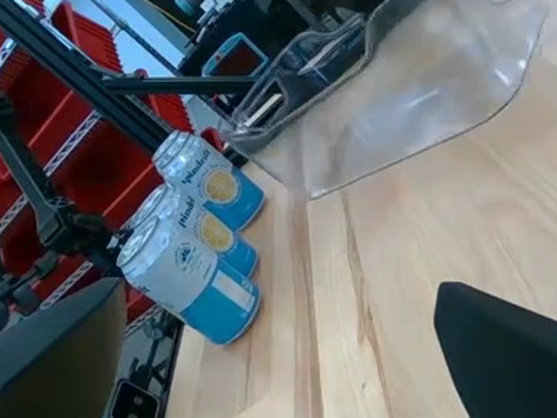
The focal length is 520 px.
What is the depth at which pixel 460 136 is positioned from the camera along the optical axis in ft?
1.332

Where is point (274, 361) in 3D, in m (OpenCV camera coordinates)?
(-0.004, 0.115, 0.393)

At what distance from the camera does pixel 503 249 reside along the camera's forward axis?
0.997 ft

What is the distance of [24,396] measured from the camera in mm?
63

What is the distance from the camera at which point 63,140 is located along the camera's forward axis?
1589mm

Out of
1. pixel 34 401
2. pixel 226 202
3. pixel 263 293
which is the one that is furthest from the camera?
pixel 226 202

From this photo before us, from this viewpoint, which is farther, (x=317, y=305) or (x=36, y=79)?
(x=36, y=79)

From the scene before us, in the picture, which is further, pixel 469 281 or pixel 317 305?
pixel 317 305

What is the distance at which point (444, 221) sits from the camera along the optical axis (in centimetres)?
35.6

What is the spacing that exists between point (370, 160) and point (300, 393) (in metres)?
0.221

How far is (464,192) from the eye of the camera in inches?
14.21

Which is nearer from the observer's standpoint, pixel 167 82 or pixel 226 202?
pixel 226 202

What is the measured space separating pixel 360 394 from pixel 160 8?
135.86 inches

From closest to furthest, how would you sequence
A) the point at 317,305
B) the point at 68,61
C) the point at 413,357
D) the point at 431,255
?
the point at 413,357 → the point at 431,255 → the point at 317,305 → the point at 68,61

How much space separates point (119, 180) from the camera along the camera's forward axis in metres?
1.693

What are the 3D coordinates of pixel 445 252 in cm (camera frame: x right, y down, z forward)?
(10.4, 2.7, 33.5)

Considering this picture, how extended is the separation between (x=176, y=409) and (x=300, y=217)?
0.214 meters

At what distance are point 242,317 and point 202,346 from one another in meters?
0.075

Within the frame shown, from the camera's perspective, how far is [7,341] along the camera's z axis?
0.070m

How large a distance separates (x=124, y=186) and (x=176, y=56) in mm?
2104

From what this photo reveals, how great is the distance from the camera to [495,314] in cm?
9.0

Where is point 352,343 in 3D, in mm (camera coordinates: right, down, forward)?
(48, 88, 344)

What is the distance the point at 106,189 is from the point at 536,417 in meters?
1.725
